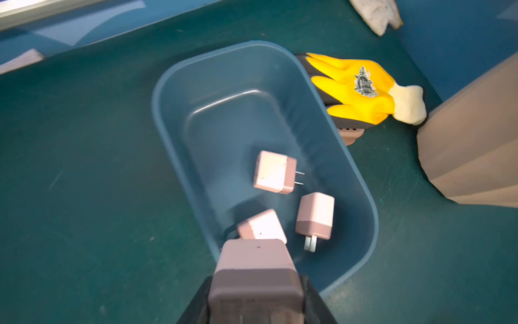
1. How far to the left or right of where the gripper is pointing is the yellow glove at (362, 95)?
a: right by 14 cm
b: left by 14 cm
a
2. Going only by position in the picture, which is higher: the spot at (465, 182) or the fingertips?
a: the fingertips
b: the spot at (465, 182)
b
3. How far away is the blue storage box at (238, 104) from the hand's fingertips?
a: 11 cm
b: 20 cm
b
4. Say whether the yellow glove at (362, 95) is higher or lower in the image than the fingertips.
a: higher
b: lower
a
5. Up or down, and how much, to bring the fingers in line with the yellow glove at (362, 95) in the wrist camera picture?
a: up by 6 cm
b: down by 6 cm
a
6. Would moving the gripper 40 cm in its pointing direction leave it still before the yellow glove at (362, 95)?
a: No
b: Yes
a
